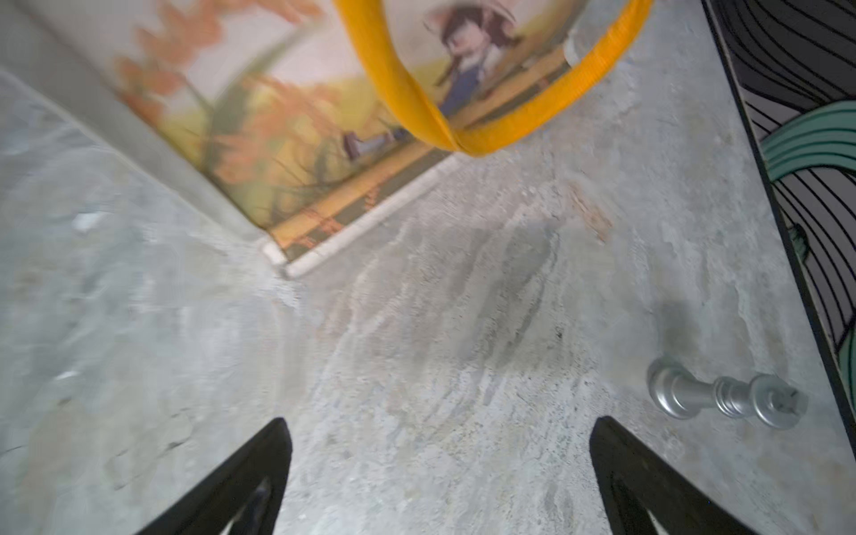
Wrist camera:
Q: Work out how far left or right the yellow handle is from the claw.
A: left by 1.7 cm
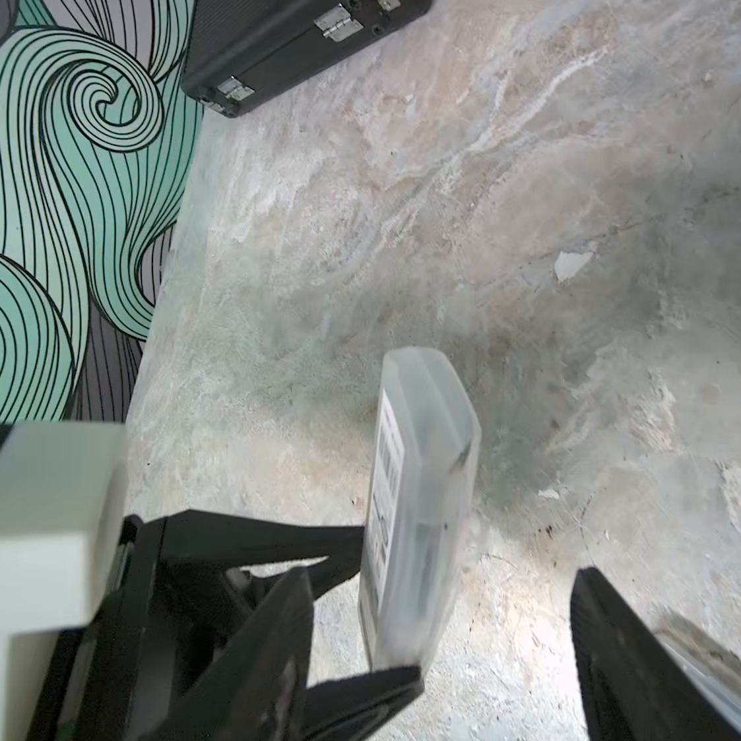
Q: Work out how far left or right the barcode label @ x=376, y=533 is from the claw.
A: left by 1.9 cm
